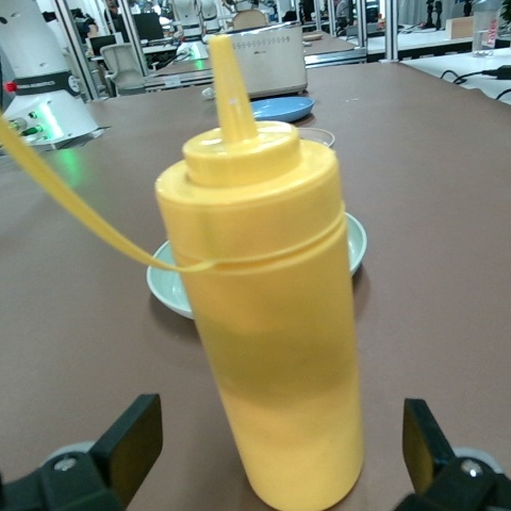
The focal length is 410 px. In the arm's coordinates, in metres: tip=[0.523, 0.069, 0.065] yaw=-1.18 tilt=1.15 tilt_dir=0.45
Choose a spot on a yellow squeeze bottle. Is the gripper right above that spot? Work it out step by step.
Yellow squeeze bottle: at (273, 320)
Going straight down, the gripper lands at: (286, 407)
Gap right in the picture ≈ 0.007 m, ignoring height (the point only appears left of the landing spot because of the viewpoint)
Gap up in the picture ≈ -0.017 m, ignoring height (the point only appears above the landing spot because of the viewpoint)
Picture right, in the arm's axes = (cos(yaw), sin(yaw)) = (cos(-1.18), sin(-1.18)) = (0.381, -0.925)
Picture up, in the arm's axes = (-sin(yaw), cos(yaw)) = (0.925, 0.381)
Move = gap right · picture right + gap up · picture up = 0.007 · (0.381, -0.925) + (-0.017) · (0.925, 0.381) = (-0.013, -0.013) m
Goal = tip + move = (0.523, 0.069) + (-0.013, -0.013) = (0.510, 0.056) m
Distance to move = √((-0.013)² + (-0.013)²) = 0.018 m
Lined up (within 0.02 m)? 0.018 < 0.02, so yes
